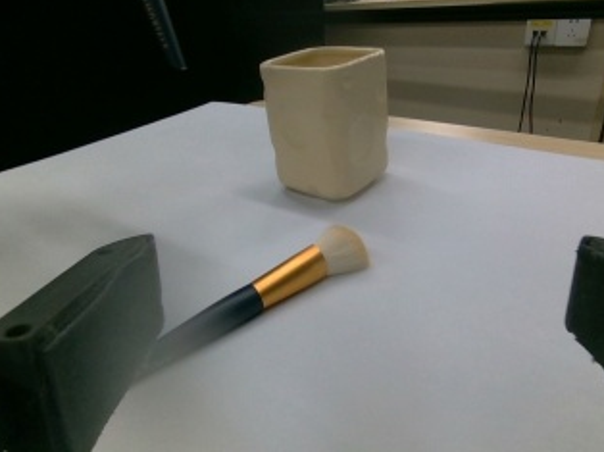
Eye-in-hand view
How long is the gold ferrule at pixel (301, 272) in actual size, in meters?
0.045 m
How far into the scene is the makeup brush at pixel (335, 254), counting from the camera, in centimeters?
25.7 cm
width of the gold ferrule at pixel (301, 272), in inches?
0.8 in
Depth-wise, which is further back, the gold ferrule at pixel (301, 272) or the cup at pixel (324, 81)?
The cup
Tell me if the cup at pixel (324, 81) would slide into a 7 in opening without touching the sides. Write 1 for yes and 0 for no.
1
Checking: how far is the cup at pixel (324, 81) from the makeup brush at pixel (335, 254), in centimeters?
12.3 cm
